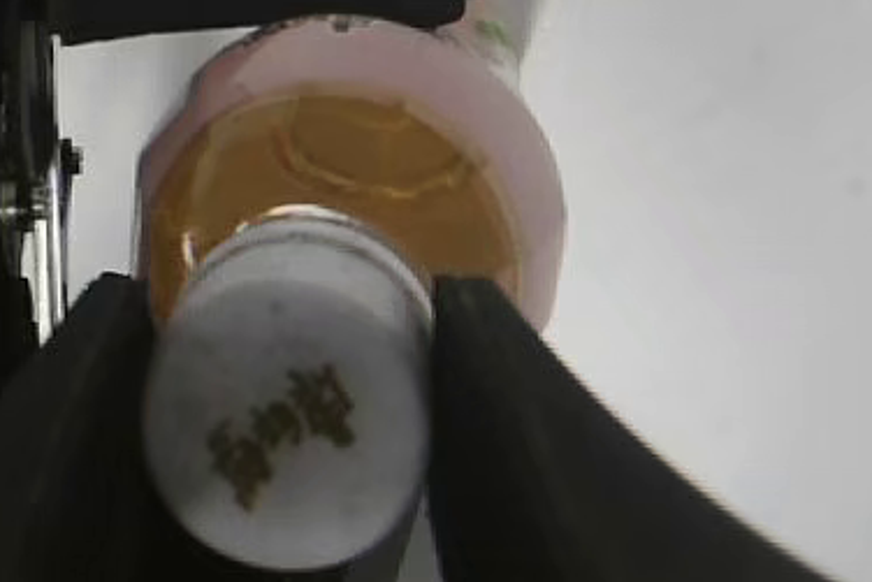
[INFO] viewer distance to the cap located at (288,425): 10.9 centimetres
